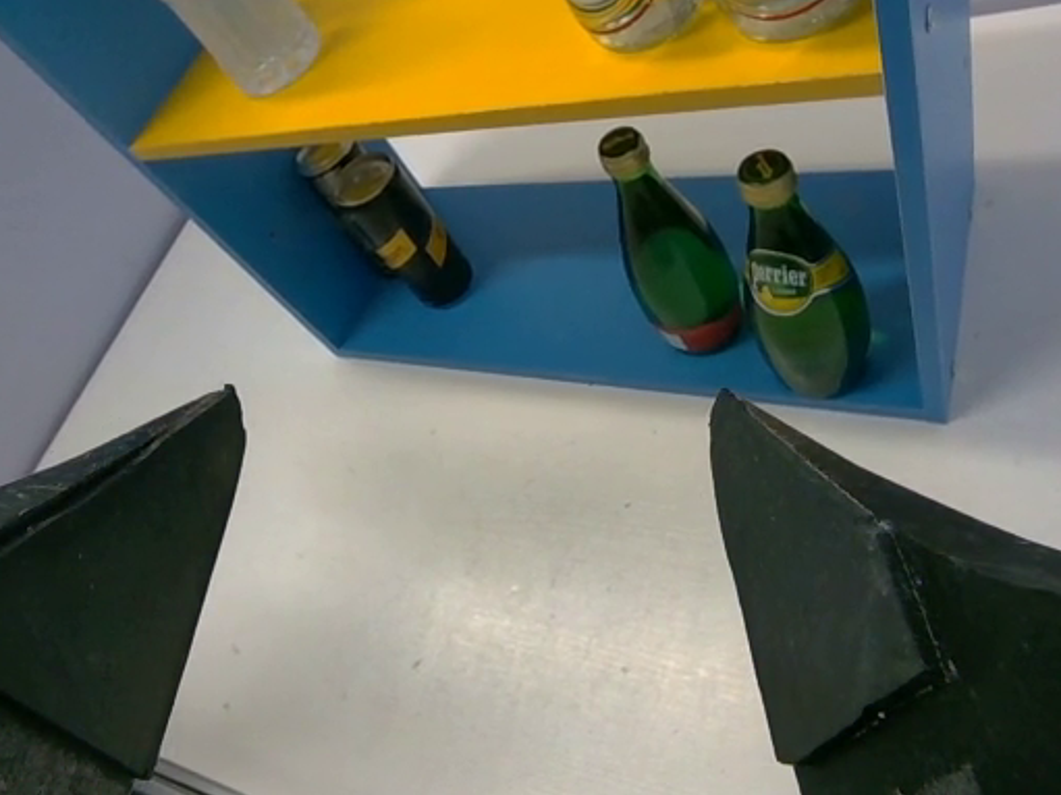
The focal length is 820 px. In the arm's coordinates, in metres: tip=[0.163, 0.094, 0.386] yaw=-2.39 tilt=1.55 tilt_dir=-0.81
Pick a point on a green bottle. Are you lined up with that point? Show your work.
Green bottle: pixel (679, 270)
Where the gripper would land if lowered vertically: (814, 764)
Offset right in the picture ≈ -0.010 m
Offset up in the picture ≈ 0.266 m
Picture right, in the arm's axes = (cos(yaw), sin(yaw)) = (cos(-2.39), sin(-2.39)) = (-0.731, -0.683)
Picture up, in the arm's axes = (-sin(yaw), cos(yaw)) = (0.683, -0.731)
Move = offset right × picture right + offset up × picture up = -0.010 × (-0.731, -0.683) + 0.266 × (0.683, -0.731) = (0.189, -0.188) m
Goal = tip + move = (0.163, 0.094) + (0.189, -0.188) = (0.352, -0.094) m
Length of the move = √(0.189² + (-0.188)²) = 0.267 m
Lined up (within 0.02 m)? 0.267 ≥ 0.02, so no
